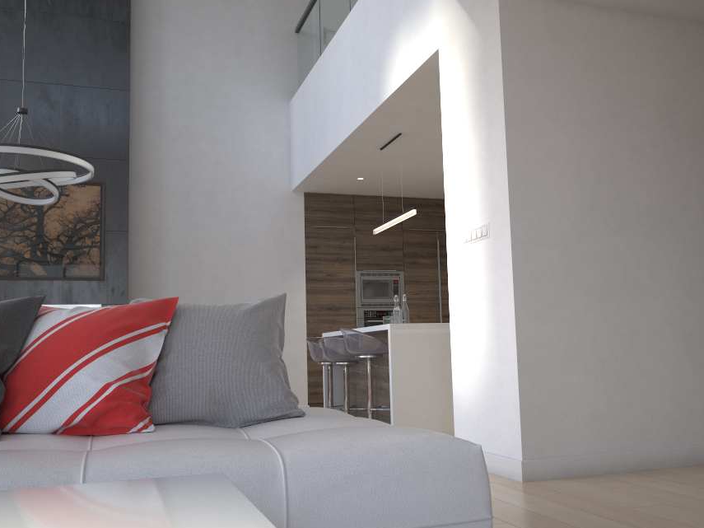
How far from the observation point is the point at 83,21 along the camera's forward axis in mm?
7562

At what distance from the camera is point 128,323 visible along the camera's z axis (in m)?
2.21

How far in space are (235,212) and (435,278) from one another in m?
2.50

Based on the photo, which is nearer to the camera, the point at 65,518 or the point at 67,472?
the point at 65,518

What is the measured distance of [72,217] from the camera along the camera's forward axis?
727cm

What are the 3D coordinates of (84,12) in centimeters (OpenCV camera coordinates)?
(-273, -256, 758)

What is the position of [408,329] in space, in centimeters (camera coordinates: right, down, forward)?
(41, 48, 530)

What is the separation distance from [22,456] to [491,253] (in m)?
2.70

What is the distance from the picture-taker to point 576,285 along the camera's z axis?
3725 millimetres

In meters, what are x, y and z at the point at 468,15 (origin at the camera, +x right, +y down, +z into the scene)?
(0.66, -1.41, 4.13)

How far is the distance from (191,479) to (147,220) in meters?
7.00

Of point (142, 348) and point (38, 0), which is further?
point (38, 0)

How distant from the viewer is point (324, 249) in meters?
8.37

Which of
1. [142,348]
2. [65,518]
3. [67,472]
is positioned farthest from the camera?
[142,348]

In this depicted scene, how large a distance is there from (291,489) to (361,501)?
0.53 feet

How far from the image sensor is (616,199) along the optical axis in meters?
3.87

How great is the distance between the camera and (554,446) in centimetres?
357

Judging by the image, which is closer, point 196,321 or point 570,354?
point 196,321

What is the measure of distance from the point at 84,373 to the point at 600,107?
9.91 ft

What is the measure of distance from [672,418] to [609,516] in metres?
1.33

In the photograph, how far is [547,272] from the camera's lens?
145 inches

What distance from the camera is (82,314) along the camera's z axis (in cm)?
222

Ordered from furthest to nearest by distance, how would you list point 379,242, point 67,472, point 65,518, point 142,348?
point 379,242 > point 142,348 > point 67,472 > point 65,518
